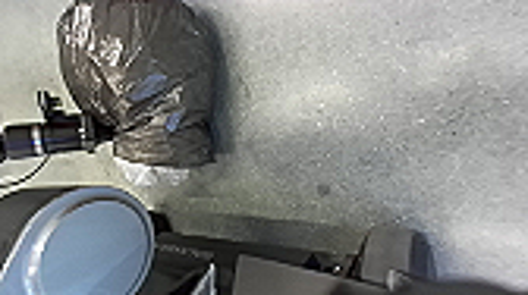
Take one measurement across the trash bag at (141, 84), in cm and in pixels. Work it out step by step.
Real size ≈ 24.0 cm
Edges: (67, 84), (212, 84)
Apparent size = 212 - 67 = 145 px
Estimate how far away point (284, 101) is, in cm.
47.4
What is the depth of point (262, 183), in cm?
53.5
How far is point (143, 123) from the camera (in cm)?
46.2
